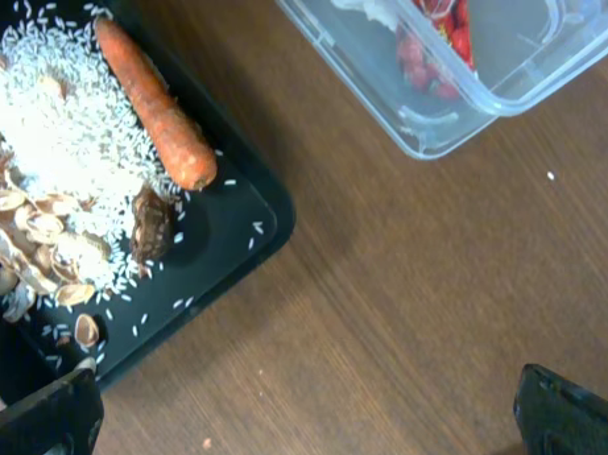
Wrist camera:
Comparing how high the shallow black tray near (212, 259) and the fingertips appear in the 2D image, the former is higher.
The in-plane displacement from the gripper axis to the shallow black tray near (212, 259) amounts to 64 mm left and 61 mm down.
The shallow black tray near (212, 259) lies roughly 193 mm from the fingertips.
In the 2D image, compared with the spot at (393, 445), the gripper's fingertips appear higher.
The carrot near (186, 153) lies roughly 192 mm from the fingertips.
